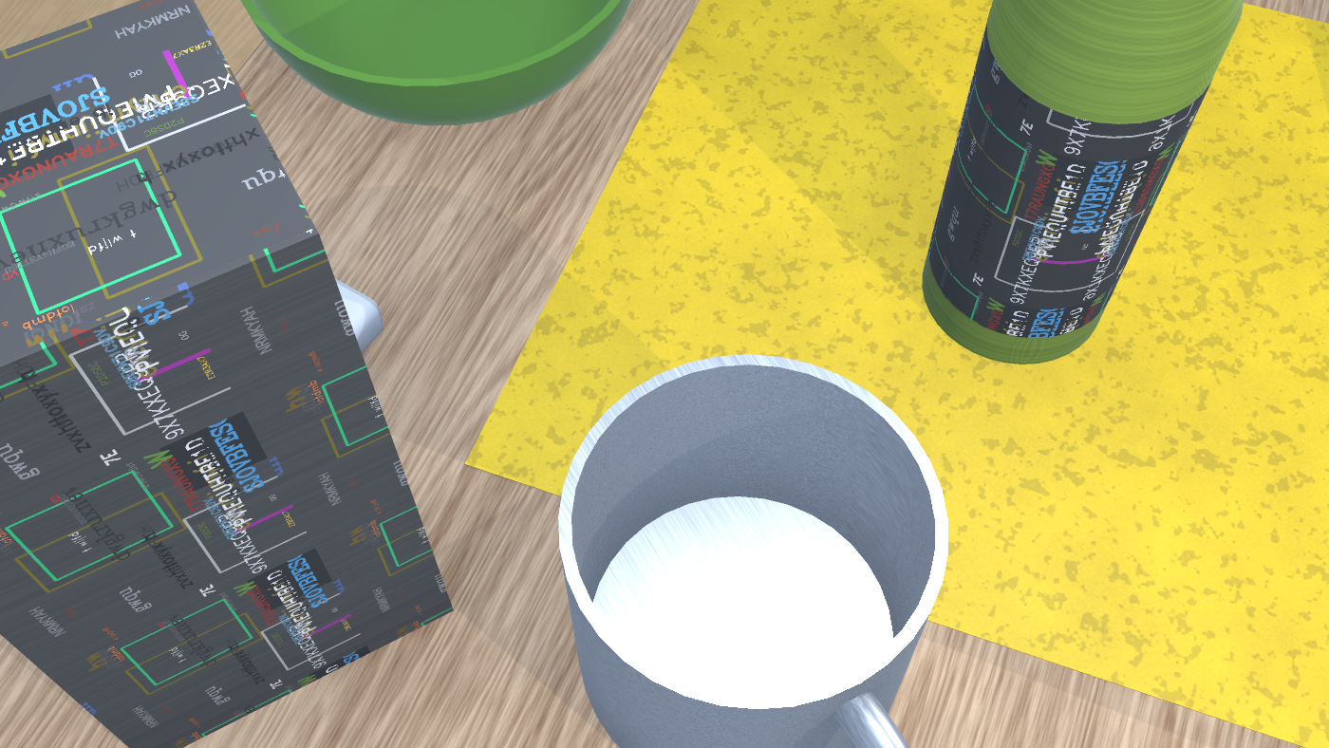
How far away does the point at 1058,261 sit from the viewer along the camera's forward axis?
383mm

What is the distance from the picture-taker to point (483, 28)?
501 mm

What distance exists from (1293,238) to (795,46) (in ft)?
0.59

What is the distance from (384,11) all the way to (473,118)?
0.281ft

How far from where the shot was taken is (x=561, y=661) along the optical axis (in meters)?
0.38

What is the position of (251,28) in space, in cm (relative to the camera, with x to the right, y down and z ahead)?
(-45.5, -38.1, 152.6)

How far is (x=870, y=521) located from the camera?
372 mm

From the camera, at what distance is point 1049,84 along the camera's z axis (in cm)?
33.3

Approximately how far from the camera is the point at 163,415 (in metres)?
0.26

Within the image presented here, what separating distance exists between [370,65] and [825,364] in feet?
0.64

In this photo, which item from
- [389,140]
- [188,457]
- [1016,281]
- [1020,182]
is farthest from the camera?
[389,140]

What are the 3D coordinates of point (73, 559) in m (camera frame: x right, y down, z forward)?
(-0.118, 0.037, 0.278)

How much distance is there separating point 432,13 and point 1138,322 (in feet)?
0.88

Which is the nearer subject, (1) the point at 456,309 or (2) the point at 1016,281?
(2) the point at 1016,281

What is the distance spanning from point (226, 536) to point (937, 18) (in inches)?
12.95

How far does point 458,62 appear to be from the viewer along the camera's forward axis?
0.49 m

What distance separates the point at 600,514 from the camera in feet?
1.18

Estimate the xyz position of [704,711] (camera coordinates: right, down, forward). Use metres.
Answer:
(0.009, 0.073, 0.301)

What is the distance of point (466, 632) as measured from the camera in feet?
1.26

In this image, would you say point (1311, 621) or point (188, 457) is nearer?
point (188, 457)

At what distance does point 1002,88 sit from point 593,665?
0.573 ft

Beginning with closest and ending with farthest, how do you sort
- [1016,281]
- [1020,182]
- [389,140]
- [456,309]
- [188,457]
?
[188,457], [1020,182], [1016,281], [456,309], [389,140]
